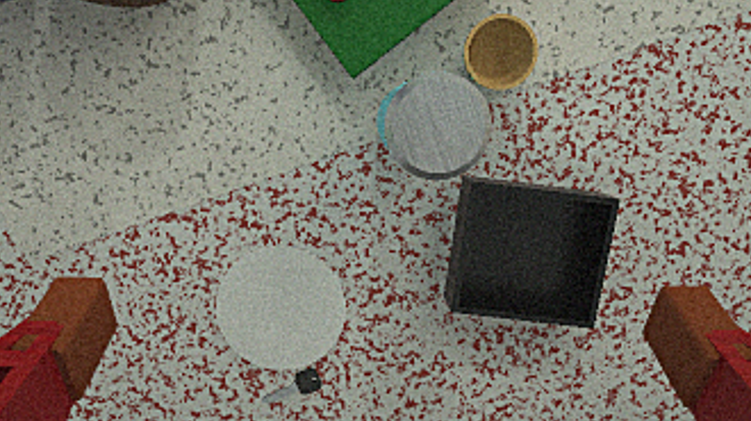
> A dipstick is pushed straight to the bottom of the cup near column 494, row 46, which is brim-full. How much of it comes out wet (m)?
0.03
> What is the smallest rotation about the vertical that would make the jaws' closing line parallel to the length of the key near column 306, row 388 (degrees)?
25
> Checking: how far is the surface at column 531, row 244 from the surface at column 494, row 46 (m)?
0.15
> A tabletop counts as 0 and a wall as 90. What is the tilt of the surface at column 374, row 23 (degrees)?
0
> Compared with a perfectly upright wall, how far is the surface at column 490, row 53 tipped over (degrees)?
90
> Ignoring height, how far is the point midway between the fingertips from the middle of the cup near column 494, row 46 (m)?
0.11
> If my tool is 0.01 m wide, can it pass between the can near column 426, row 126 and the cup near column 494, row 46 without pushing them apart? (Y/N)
Y.
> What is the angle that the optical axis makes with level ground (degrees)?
79
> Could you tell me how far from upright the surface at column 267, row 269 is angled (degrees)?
90
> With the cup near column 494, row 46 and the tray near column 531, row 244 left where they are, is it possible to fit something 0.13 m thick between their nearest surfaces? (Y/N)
N.
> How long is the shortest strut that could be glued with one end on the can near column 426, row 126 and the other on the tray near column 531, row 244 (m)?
0.03
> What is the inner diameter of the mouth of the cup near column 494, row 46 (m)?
0.04
